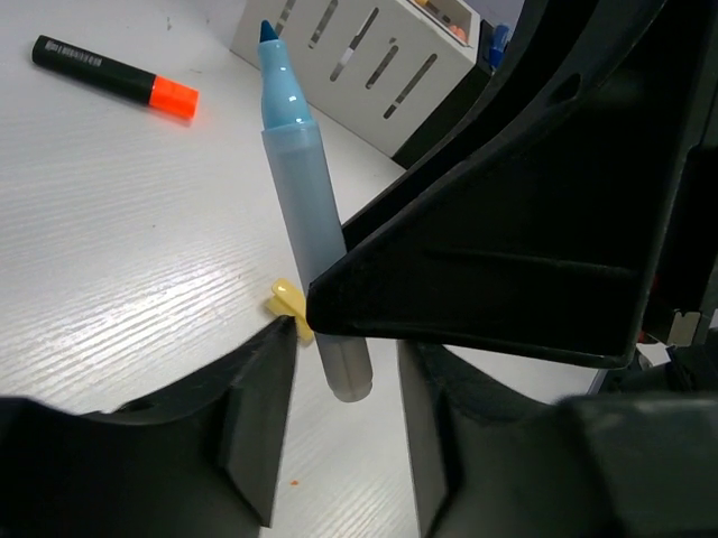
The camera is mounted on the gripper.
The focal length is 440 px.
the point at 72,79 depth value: 12 in
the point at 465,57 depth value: 15 in
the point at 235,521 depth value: 3 in
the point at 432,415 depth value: 3 in
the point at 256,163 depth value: 14 in
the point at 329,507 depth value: 10 in
